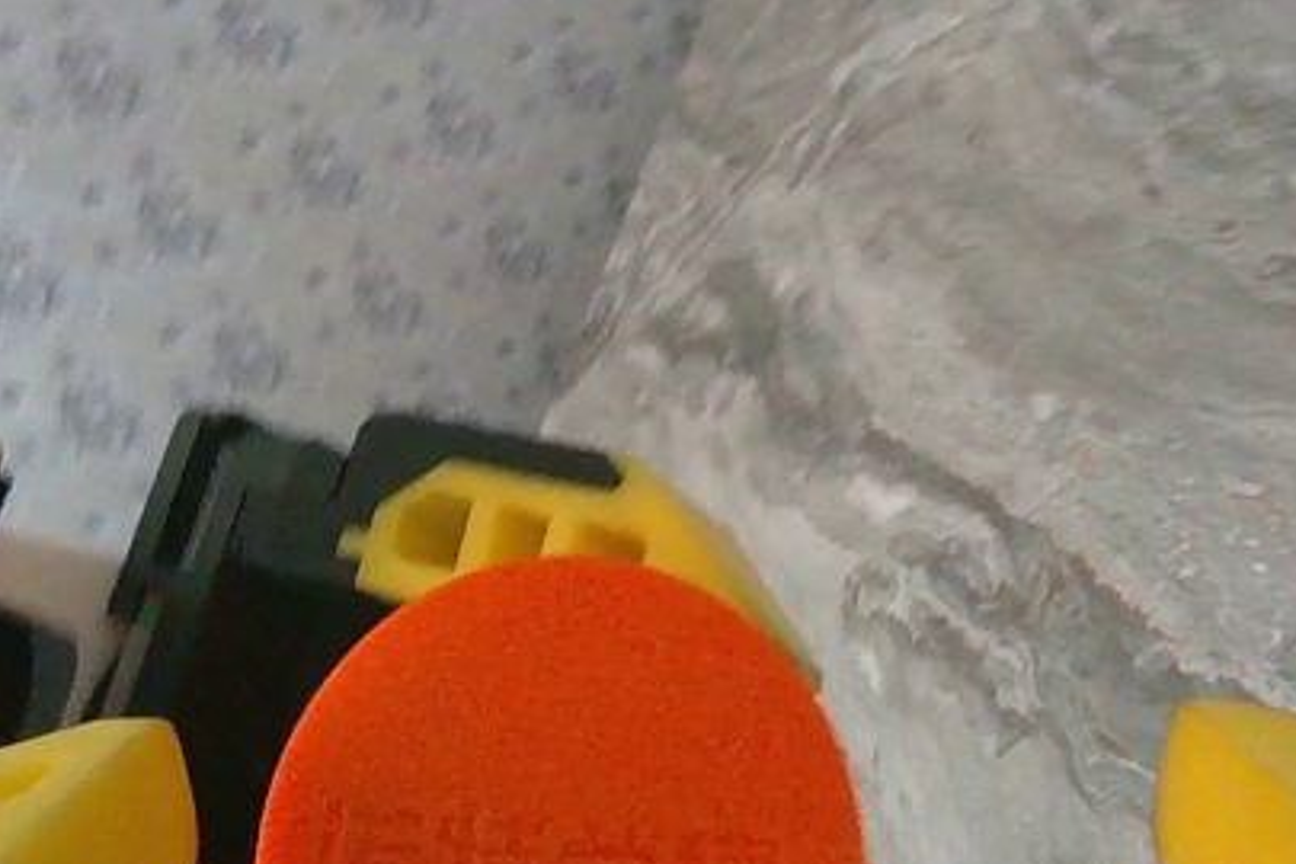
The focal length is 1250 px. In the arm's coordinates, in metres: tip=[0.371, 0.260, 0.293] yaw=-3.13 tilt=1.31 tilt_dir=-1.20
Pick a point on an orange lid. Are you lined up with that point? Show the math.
Orange lid: pixel (561, 833)
Where the gripper would land if it went straight down: (773, 796)
Gap right in the picture ≈ -0.011 m
Gap up in the picture ≈ -0.002 m
Picture right, in the arm's axes = (cos(yaw), sin(yaw)) = (cos(-3.13), sin(-3.13)) = (-1.000, -0.012)
Picture up, in the arm's axes = (-sin(yaw), cos(yaw)) = (0.012, -1.000)
Move = gap right * picture right + gap up * picture up = -0.011 * (-1.000, -0.012) + (-0.002) * (0.012, -1.000) = (0.011, 0.002) m
Target = tip + move = (0.371, 0.260) + (0.011, 0.002) = (0.382, 0.262) m
Distance to move = sqrt(0.011^2 + 0.002^2) = 0.011 m
Lined up (within 0.02 m)? 0.011 < 0.02, so yes
